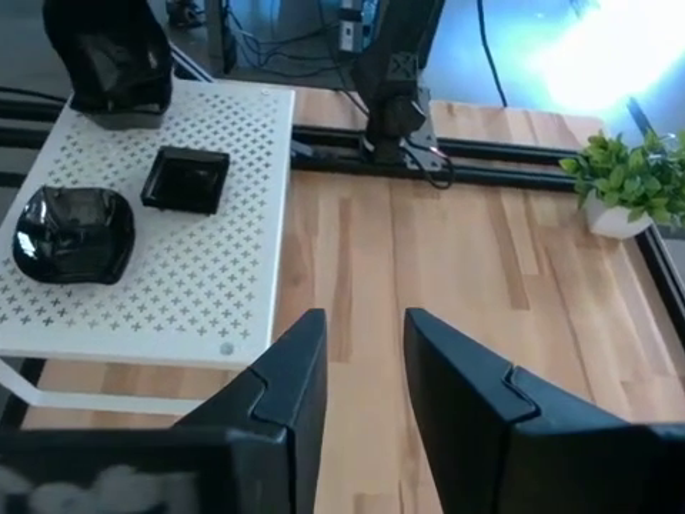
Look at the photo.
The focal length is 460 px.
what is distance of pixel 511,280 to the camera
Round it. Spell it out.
sixty centimetres

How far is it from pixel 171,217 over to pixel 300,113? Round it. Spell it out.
thirty-seven centimetres

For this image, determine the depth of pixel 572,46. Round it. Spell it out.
two hundred sixty-three centimetres

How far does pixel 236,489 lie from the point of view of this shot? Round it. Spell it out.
three centimetres

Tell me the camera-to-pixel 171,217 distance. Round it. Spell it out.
forty centimetres

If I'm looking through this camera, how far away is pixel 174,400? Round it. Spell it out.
forty-six centimetres

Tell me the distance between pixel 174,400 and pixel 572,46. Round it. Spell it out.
two hundred ninety-four centimetres

